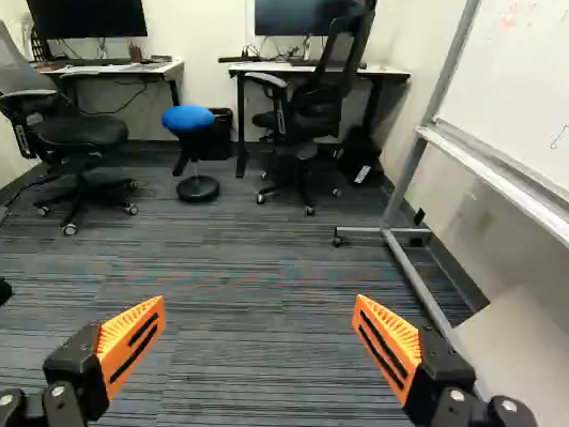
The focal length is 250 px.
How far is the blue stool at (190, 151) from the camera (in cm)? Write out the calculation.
Actual span ≈ 59.5 cm
Edges: (187, 106), (194, 201)
Span in pixels = √((194 - 187)² + (201 - 106)²) = 95 px
Depth = focal length · actual span / span in pixels = 250 · 59.5 / 95 = 156.6 cm
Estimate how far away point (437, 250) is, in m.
1.416
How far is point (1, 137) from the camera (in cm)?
184.2
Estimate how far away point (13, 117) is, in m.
1.191
